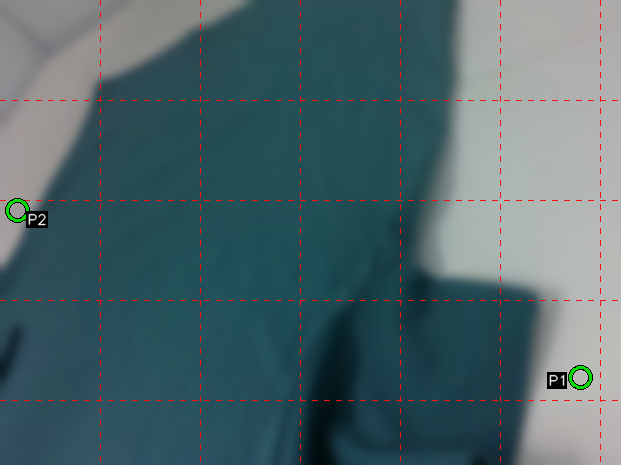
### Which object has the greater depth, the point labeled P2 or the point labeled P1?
the point labeled P2

